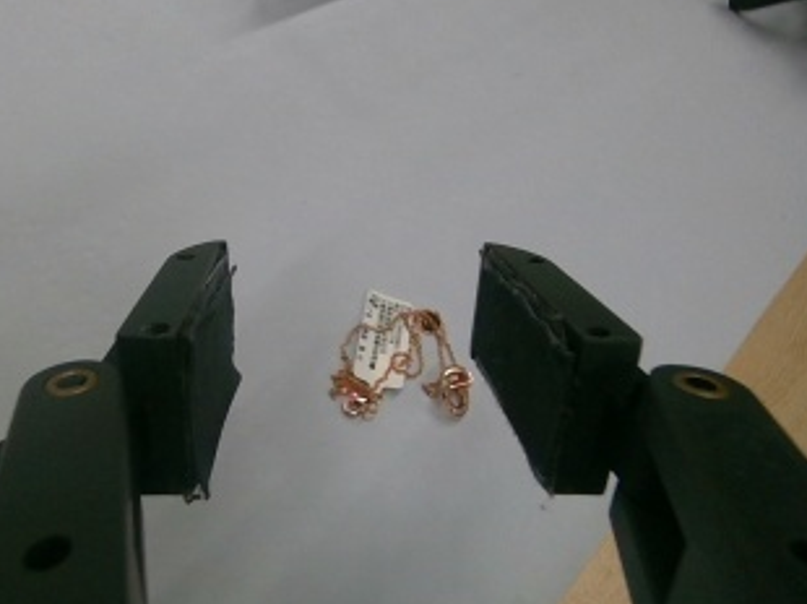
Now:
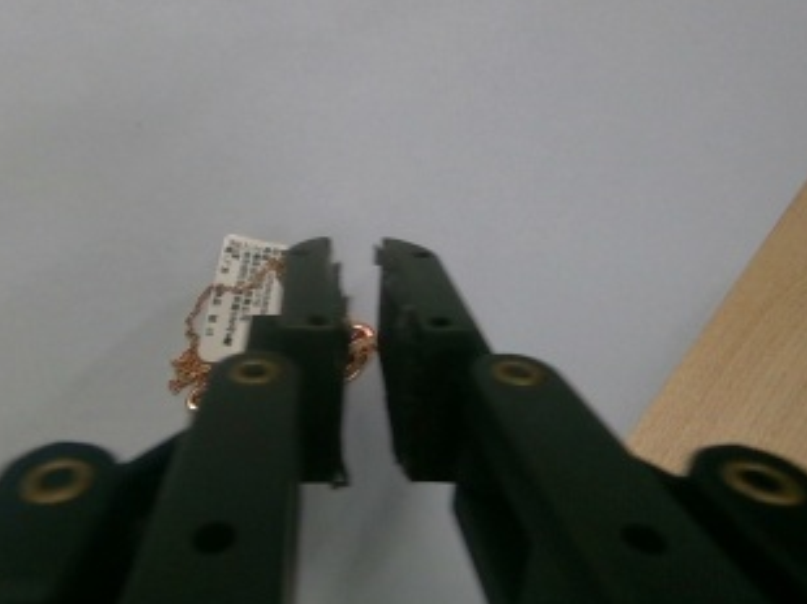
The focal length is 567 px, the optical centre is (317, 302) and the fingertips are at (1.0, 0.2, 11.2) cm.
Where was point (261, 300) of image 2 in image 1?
[394, 339]
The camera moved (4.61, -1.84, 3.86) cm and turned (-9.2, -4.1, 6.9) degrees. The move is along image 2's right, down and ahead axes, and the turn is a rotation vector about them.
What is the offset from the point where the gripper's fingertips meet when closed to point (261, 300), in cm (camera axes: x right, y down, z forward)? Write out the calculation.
Match in image 1: (394, 339)
Lens distortion: small
Without the rotation = (394, 339) rotated by (9.2, 4.1, -6.9) degrees = (435, 236)
Disparity in x = 435 - 261 = 174 px
Pixels from centre = 435 - 317 = 118 px
Depth = (focal length * move right - pixels from centre * move ahead) / disparity = (567 * 4.61 - 118 * 3.86) / 174 = (2613.87 - 455.48) / 174 = 2158.39 / 174 = 12.4 cm
Right of the camera = (x - centre x) * depth / focal length = (261 - 317) * 12.4 / 567 = -1.2 cm
Down from the camera = (y - centre y) * depth / focal length = (300 - 302) * 12.4 / 567 = 0.0 cm
From the fingertips = (right, down, depth) - fingertips = (-1.2, 0.0, 12.4) - (1.0, 0.2, 11.2) = (-2.2, -0.2, 1.2) cm
Between the fingers? maybe
